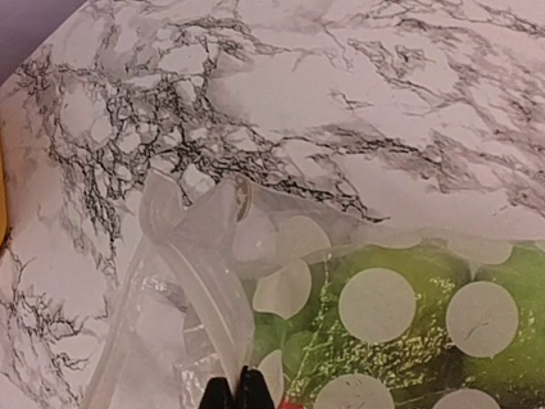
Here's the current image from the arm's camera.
pixel (219,100) minus pixel (457,125) depth	7.4 cm.
pixel (59,194) minus pixel (328,148) depth	6.2 cm.
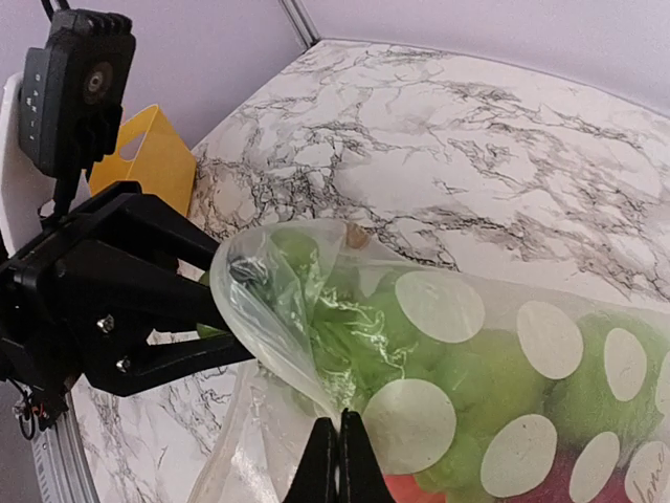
pixel (534,136) minus pixel (486,289) depth	6.2 cm.
pixel (322,37) minus pixel (437,51) depth	20.9 cm.
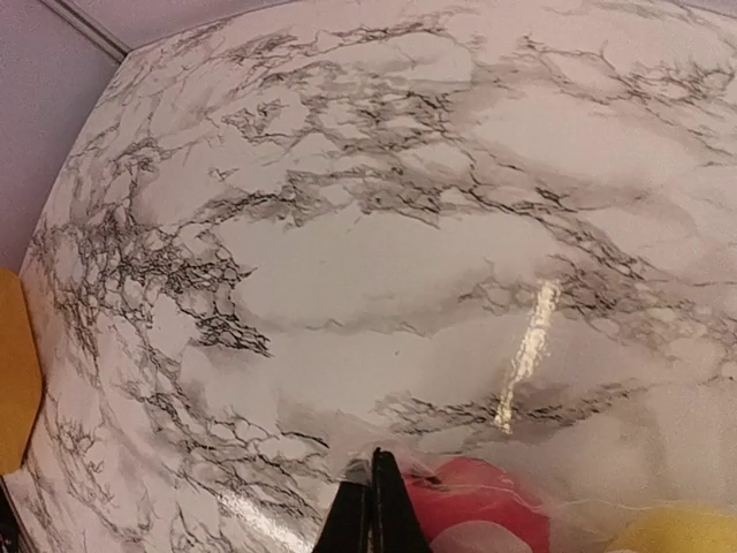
pixel (206,416) minus pixel (629,288) depth	7.6 cm.
pixel (433,77) minus pixel (500,419) depth	7.3 cm.
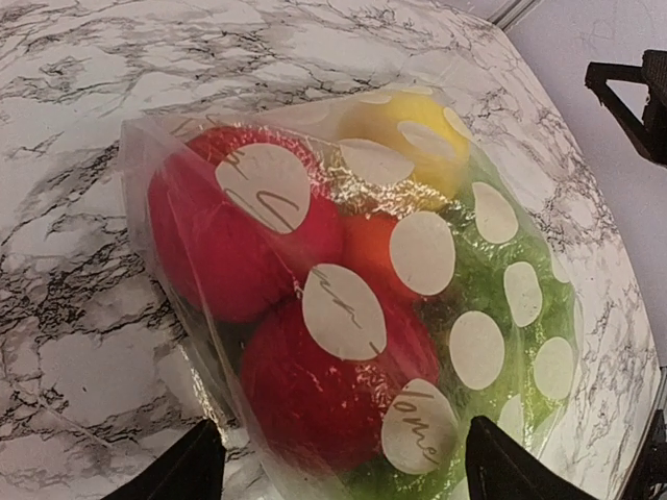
pixel (447,256) minus pixel (370,403) depth	3.1 cm.
